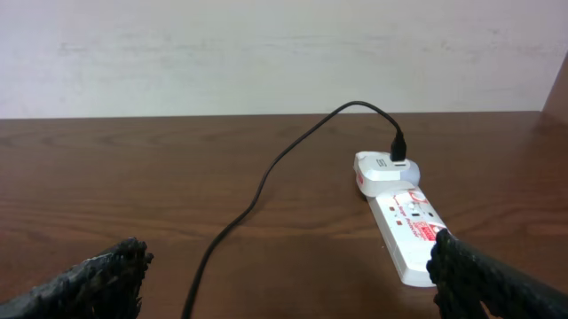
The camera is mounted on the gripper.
1. can u tell if the white adapter @ (409, 221) is left or right of gripper
Right.
2. Looking at this photo, what's the depth of the white adapter @ (409, 221) (meters)?
0.302 m.
